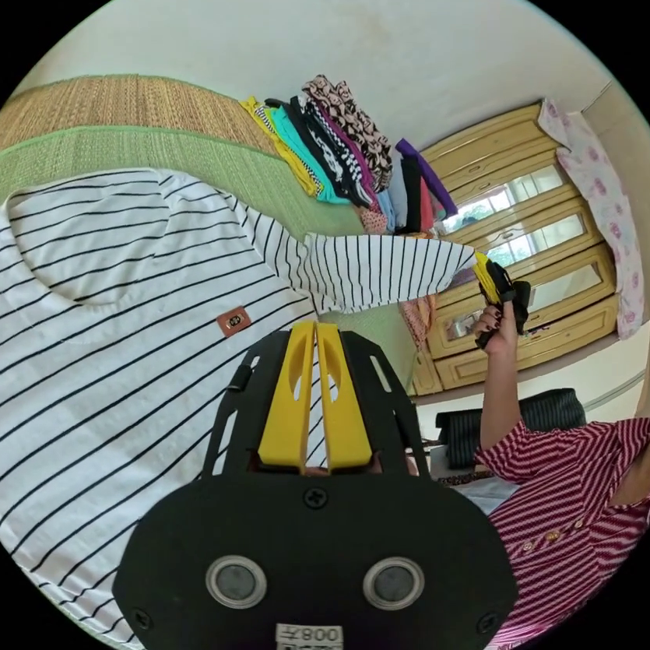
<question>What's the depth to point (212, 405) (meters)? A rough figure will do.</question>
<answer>0.19m</answer>
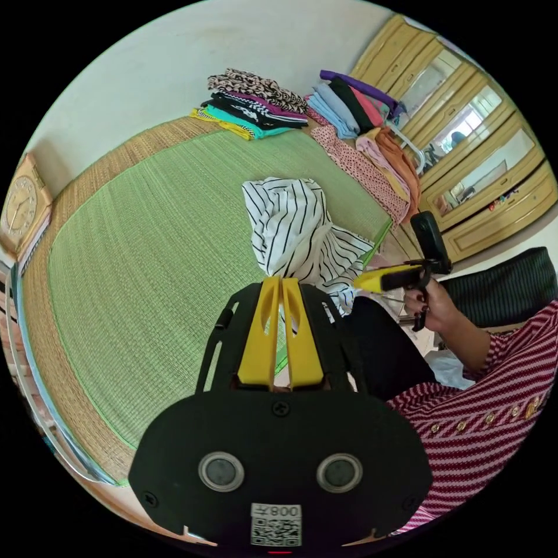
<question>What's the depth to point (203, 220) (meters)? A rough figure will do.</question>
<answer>0.35m</answer>
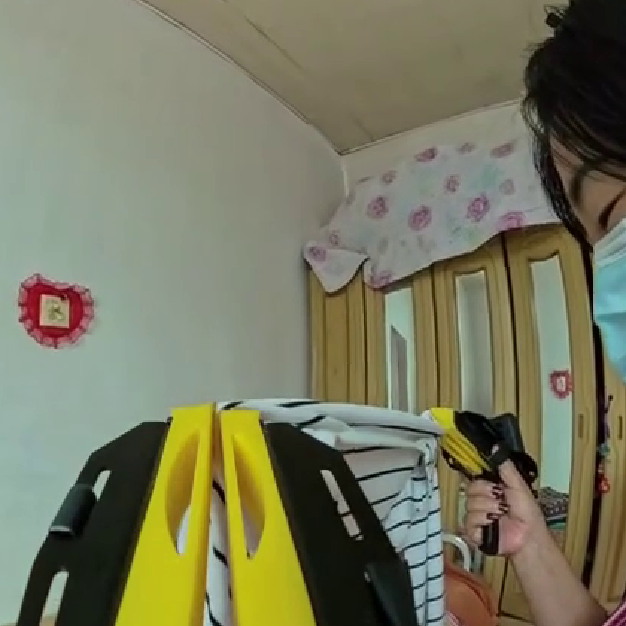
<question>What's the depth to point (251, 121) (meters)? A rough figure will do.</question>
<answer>2.91m</answer>
